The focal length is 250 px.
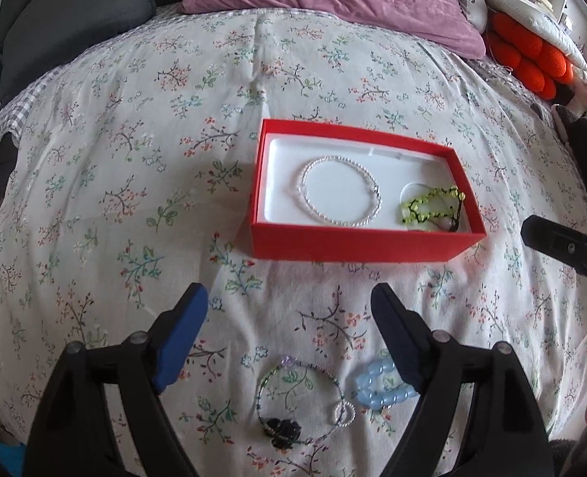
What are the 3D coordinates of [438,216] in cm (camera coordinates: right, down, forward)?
(11.7, -1.6, 17.5)

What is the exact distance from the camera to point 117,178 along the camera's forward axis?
19.9 cm

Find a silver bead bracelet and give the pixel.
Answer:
[339, 196]

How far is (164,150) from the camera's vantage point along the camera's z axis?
0.213 m

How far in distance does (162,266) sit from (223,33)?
1.156 ft

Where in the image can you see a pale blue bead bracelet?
(383, 388)

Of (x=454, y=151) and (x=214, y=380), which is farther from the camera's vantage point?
(x=454, y=151)

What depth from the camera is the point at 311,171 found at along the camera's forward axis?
18.1 cm

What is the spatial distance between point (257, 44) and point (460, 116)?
32.0cm

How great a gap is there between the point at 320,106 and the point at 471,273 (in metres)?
0.240

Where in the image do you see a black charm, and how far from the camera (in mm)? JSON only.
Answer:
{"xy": [285, 433], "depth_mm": 126}

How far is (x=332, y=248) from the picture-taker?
164 millimetres

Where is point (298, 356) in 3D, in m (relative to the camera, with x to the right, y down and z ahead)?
(0.004, 0.083, 0.161)

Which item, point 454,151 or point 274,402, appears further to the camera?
point 454,151

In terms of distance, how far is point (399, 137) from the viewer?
18.4 centimetres

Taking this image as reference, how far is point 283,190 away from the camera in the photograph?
173mm

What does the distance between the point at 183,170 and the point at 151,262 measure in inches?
3.52

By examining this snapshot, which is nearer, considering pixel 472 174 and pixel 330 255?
pixel 330 255

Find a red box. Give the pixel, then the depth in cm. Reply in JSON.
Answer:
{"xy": [359, 247], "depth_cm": 16.3}

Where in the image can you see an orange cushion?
[533,69]

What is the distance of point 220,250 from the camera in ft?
0.583

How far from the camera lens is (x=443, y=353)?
0.063 metres
